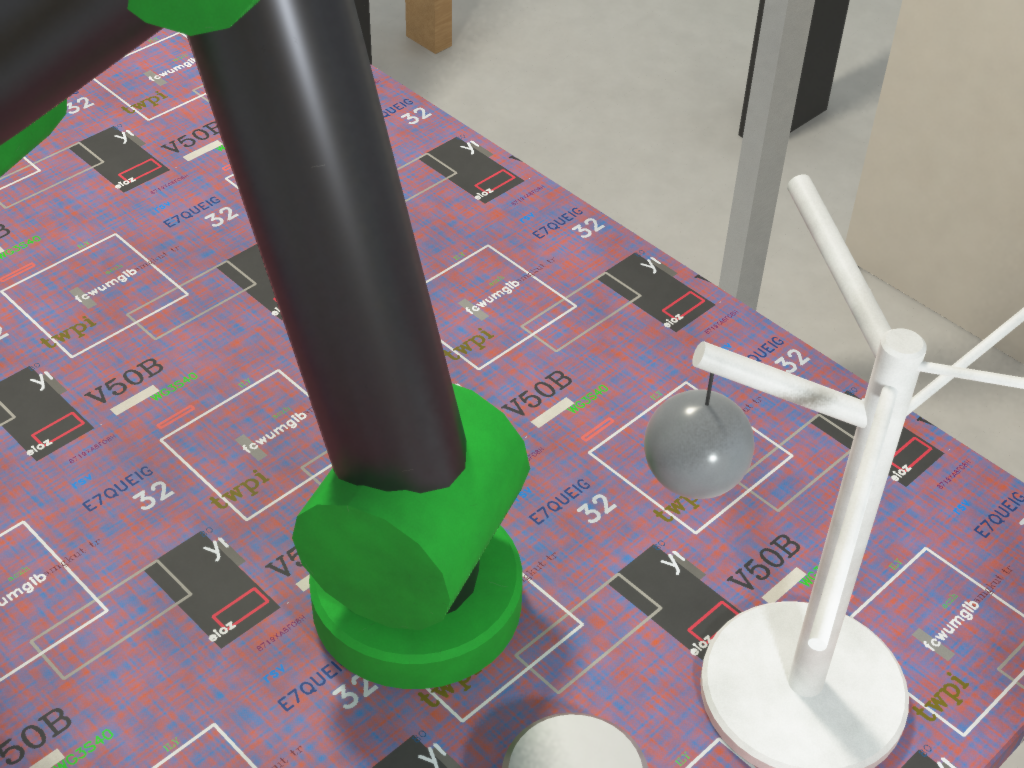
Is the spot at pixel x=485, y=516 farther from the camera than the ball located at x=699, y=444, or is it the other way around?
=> The spot at pixel x=485, y=516.
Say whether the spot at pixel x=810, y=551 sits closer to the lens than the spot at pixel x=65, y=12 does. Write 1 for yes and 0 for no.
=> 0
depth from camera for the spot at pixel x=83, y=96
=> Approx. 1368 mm.
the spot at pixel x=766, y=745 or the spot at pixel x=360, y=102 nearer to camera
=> The spot at pixel x=360, y=102.
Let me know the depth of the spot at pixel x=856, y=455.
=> Approx. 769 mm.
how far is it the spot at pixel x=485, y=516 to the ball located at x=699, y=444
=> Approx. 176 mm.
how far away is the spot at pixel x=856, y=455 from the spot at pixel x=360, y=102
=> Approx. 307 mm.
